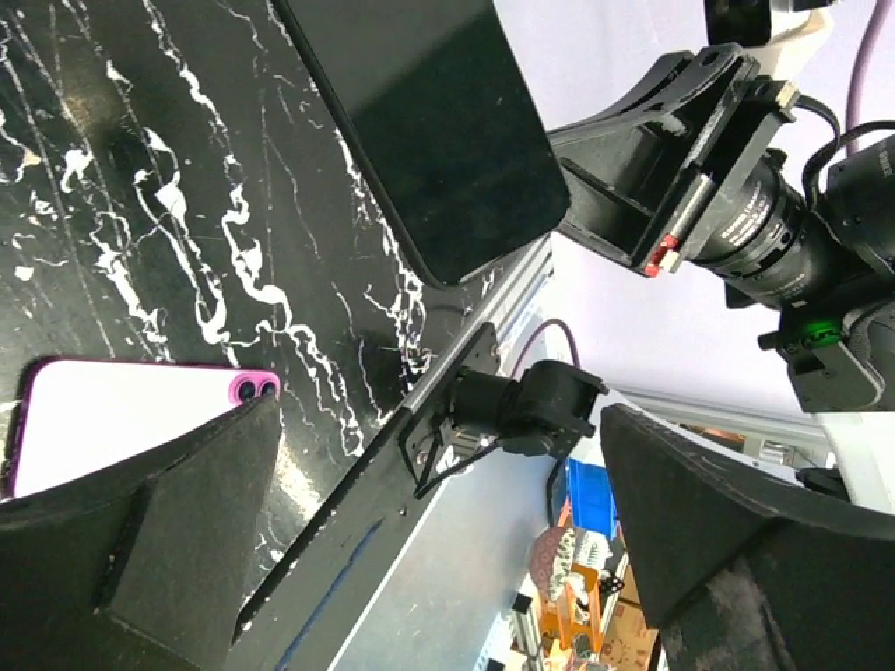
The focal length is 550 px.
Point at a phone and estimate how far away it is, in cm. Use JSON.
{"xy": [421, 83], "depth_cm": 20.0}
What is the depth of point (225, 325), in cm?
33.0
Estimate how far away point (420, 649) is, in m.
0.60
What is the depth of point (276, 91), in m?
0.34
